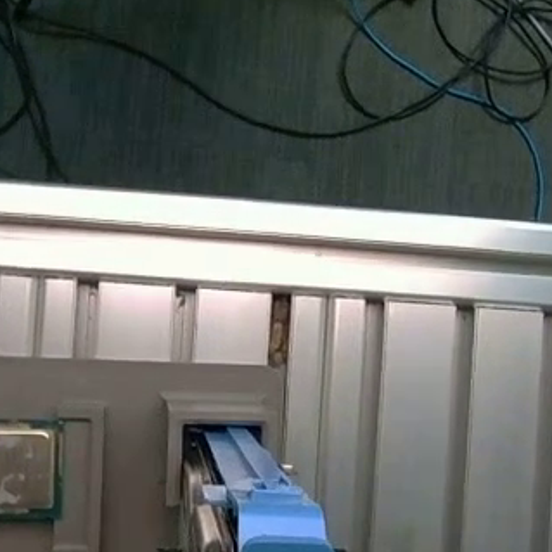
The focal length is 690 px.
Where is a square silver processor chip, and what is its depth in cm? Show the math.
Position in the image: (11, 455)
Opposite edges: (10, 421), (10, 518)
Span in pixels = 518 - 421 = 97 px
Real span ≈ 3.7 cm
Depth = focal length · real span / span in pixels = 690 · 3.7 / 97 = 26.3 cm
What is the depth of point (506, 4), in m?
1.156
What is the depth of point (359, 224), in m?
0.288
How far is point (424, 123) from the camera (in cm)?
114.5
